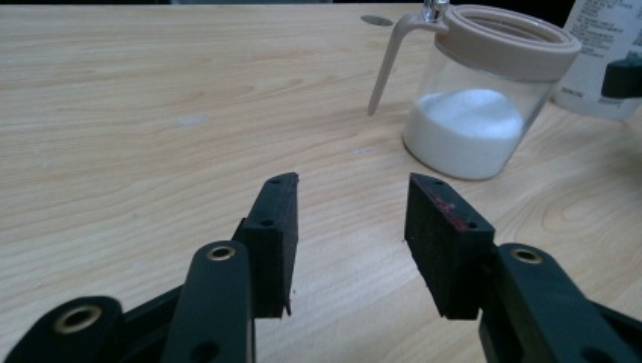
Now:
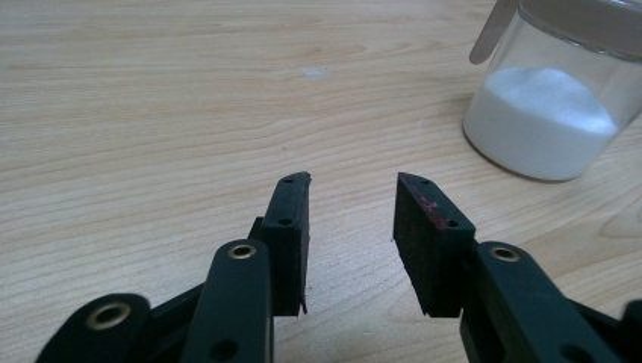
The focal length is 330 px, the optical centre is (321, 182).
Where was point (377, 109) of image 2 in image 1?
[253, 157]
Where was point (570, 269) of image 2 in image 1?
[427, 322]
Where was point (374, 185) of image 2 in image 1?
hidden
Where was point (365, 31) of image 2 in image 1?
[257, 68]
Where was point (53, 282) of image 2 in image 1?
out of view
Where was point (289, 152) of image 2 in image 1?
[141, 219]
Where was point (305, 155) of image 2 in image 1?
[158, 221]
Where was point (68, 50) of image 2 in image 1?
out of view
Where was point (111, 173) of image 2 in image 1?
out of view
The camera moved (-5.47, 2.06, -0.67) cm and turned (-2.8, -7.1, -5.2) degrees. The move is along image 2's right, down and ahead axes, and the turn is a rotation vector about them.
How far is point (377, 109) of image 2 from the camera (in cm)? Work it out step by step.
In image 1: (253, 157)
Lens distortion: small
Corrected for the turn = (253, 157) rotated by (2.8, 7.1, 5.2) degrees = (298, 137)
Disparity in x = 298 - 377 = -79 px
Pixels from centre = 298 - 321 = -23 px
Depth = (focal length · move right - pixels from centre · move ahead) / disparity = (330 · (-5.47) - (-23) · (-0.67)) / (-79) = (-1805.1 - 15.41) / (-79) = -1820.51 / (-79) = 23.0 cm
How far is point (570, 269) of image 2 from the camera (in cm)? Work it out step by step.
In image 1: (427, 322)
Lens distortion: small
Corrected for the turn = (427, 322) rotated by (2.8, 7.1, 5.2) degrees = (458, 320)
Disparity in x = 458 - 570 = -112 px
Pixels from centre = 458 - 321 = 137 px
Depth = (focal length · move right - pixels from centre · move ahead) / disparity = (330 · (-5.47) - 137 · (-0.67)) / (-112) = (-1805.1 - (-91.79)) / (-112) = -1713.31 / (-112) = 15.3 cm
